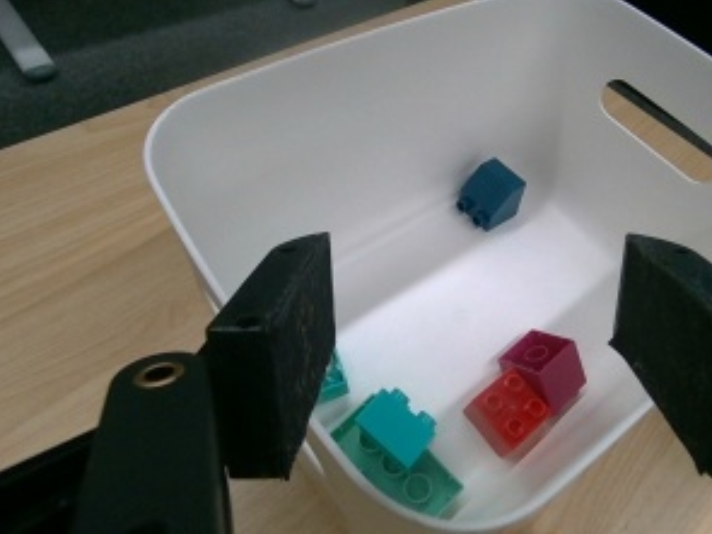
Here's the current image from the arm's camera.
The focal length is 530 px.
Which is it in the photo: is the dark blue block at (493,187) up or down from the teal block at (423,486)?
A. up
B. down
A
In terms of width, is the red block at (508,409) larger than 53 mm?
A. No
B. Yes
A
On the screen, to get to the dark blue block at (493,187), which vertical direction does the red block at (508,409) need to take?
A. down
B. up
B
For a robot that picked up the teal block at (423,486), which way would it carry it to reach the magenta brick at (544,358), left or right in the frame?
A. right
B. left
A
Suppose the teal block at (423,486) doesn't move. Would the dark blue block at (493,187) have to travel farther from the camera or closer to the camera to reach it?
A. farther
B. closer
B
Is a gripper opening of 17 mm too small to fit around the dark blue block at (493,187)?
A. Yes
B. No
A
